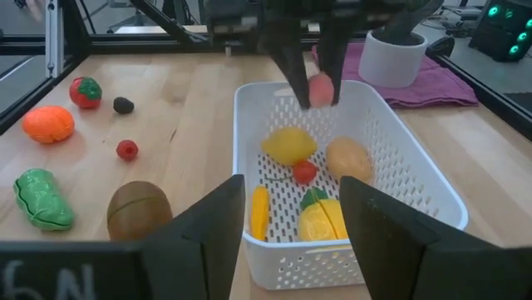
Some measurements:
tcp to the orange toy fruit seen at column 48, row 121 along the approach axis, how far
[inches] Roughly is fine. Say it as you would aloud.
nine inches

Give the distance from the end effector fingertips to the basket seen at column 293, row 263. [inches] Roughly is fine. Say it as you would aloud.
three inches

